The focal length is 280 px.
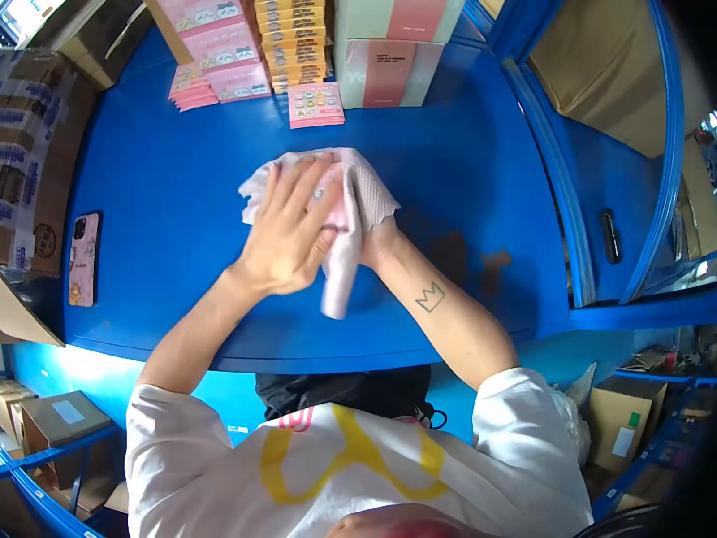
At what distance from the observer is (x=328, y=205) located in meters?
0.28

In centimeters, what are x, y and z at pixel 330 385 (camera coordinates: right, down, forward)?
(-5.1, 23.4, 51.5)

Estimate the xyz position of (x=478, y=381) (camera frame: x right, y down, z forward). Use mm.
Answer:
(148, 135, 290)

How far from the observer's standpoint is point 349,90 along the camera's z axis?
33.1 cm

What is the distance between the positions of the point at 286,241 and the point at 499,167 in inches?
13.51

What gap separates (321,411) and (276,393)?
0.14 m

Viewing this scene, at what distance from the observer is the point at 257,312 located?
0.31 meters

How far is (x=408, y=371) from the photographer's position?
0.56 metres

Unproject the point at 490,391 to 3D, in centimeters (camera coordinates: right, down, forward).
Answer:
(15.5, 14.0, 26.8)

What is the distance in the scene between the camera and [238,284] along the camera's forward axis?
10.88 inches

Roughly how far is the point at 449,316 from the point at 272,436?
307 mm

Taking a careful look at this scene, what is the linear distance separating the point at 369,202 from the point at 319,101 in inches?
8.11

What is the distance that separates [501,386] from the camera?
0.855ft

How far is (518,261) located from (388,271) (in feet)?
0.72

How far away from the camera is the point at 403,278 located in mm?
295

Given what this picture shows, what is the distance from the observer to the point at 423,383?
1.930ft

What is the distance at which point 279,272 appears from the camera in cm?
27.4
